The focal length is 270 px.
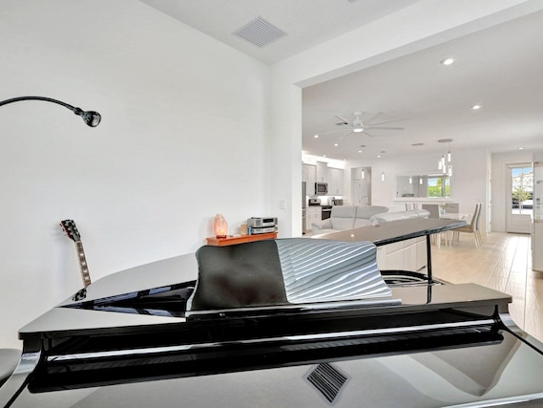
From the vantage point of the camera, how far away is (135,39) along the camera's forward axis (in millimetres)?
2242

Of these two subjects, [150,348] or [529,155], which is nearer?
[150,348]

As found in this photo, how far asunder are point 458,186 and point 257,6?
8795mm

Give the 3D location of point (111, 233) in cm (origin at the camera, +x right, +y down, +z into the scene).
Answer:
(-126, 23, 211)

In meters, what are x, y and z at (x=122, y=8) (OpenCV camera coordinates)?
(-1.20, -1.57, 2.16)

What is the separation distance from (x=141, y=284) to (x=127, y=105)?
5.63 feet

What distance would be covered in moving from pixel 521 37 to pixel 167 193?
366 centimetres

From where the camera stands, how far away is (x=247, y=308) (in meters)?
0.86

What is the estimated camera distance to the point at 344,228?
5.63 metres

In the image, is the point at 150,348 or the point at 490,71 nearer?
the point at 150,348

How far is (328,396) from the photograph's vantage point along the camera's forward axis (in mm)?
640

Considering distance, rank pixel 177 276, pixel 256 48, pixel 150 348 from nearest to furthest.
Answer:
pixel 150 348, pixel 177 276, pixel 256 48

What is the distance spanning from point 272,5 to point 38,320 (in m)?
2.59

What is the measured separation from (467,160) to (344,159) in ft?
12.7

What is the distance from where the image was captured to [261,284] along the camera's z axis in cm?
97

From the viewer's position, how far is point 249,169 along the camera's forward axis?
3142mm

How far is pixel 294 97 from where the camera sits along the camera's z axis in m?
3.16

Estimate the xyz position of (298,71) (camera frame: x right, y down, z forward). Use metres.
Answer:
(0.30, -1.51, 3.05)

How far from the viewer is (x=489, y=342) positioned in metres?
0.87

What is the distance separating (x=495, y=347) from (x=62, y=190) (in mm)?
2447

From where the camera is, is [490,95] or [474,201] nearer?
[490,95]

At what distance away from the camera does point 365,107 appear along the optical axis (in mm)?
4558

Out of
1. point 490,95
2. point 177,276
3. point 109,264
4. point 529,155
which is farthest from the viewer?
point 529,155
